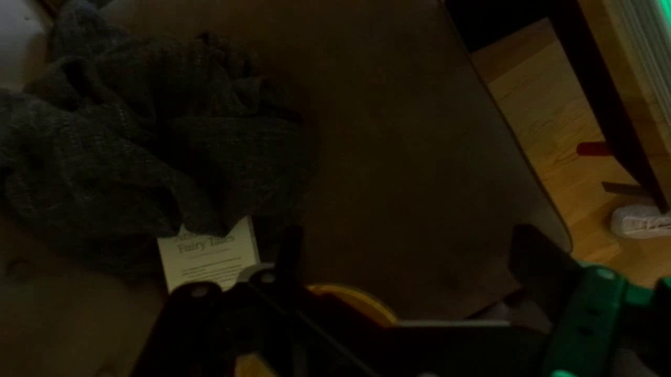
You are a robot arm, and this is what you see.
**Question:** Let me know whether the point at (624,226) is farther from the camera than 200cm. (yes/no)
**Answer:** no

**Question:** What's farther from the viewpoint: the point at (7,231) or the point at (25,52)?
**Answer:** point at (25,52)

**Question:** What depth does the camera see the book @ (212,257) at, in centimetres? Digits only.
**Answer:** 55.7

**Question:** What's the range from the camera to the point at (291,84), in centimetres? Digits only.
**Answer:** 64.2

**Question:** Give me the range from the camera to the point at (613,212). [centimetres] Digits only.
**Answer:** 122.6

